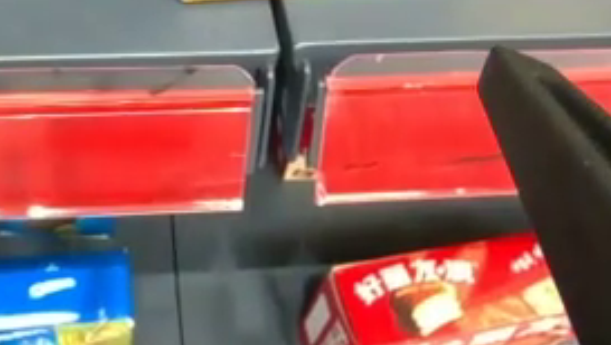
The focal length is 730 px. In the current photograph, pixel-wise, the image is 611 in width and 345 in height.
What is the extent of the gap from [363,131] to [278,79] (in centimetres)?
2.9

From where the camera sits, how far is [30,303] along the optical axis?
1.360 feet

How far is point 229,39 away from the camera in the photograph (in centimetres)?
19.8

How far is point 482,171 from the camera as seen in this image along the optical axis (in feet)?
0.771

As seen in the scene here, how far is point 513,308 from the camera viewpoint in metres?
0.495

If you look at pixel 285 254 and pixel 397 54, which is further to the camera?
pixel 285 254

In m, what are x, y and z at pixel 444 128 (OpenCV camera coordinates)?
(0.038, -0.013, 0.222)

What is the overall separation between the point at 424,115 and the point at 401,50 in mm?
22

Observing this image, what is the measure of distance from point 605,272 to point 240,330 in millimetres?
459

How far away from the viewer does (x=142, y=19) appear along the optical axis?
7.76 inches

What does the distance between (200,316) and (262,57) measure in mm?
373

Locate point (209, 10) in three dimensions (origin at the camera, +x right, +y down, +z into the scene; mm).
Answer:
(-27, -46, 202)

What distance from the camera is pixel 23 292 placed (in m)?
0.416

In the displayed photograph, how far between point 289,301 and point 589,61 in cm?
37.4

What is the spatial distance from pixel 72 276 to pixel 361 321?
0.177 meters

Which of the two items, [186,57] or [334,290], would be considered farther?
[334,290]

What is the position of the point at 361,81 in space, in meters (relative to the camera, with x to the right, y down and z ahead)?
(0.014, -0.025, 0.205)

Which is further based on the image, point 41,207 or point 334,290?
point 334,290

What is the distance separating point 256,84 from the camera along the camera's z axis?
0.199 metres

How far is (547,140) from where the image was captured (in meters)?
0.113

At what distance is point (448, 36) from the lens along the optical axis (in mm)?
207
